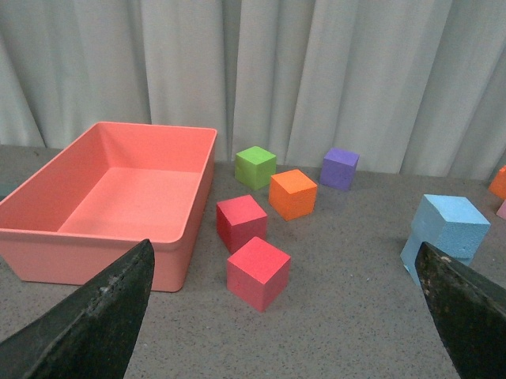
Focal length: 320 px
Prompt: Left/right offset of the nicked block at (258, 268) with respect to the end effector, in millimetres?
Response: 2 millimeters left.

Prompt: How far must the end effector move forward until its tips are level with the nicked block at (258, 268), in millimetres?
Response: Approximately 209 millimeters.

